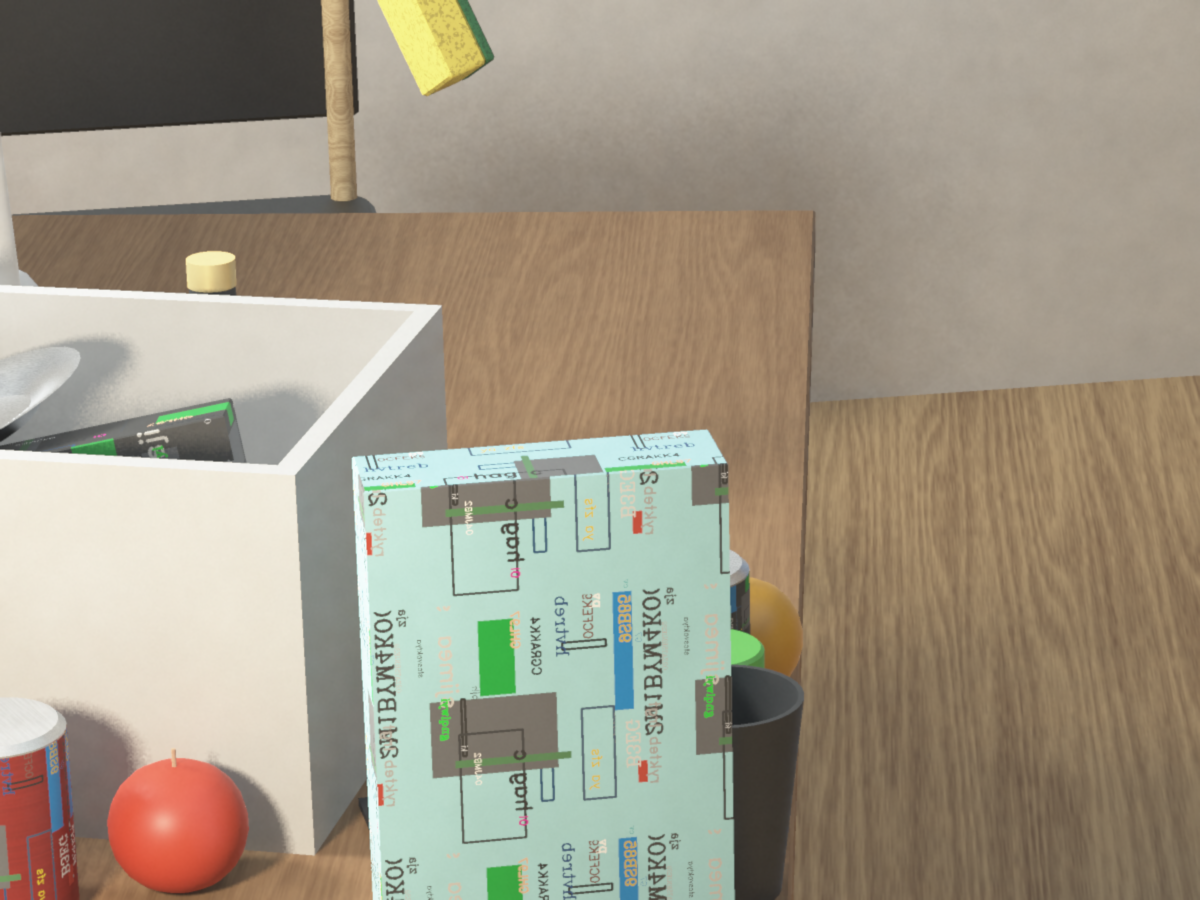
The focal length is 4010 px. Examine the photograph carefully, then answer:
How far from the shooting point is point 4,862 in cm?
207.3

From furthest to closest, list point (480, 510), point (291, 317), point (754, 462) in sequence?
1. point (754, 462)
2. point (291, 317)
3. point (480, 510)

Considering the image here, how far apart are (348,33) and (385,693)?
227.6 centimetres

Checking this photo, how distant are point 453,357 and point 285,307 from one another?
61.0cm

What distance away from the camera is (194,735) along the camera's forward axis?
2.174 m

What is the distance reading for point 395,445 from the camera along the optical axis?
2.299m

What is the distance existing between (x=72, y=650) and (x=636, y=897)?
35.9 centimetres

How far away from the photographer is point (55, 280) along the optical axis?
10.524 feet

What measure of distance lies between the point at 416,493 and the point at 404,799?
16.1 cm

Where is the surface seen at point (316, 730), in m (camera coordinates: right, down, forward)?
(-0.154, 0.152, 2.173)

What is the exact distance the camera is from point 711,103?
484.0 cm

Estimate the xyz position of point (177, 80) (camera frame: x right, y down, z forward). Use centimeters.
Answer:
(-43.8, -38.3, 416.2)

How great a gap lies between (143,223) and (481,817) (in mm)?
1450

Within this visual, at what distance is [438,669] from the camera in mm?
1963

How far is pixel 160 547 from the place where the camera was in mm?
2140

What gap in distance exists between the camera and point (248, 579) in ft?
7.005

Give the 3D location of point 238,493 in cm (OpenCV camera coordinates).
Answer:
(-19.1, 2.3, 211.9)

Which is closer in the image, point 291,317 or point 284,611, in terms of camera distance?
point 284,611

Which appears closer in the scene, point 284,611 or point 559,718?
point 559,718

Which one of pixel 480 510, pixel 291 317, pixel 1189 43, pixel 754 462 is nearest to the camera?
pixel 480 510

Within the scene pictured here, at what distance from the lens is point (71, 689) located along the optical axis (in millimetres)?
2181

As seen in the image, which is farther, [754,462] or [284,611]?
[754,462]

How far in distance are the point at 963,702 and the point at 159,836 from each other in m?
2.070
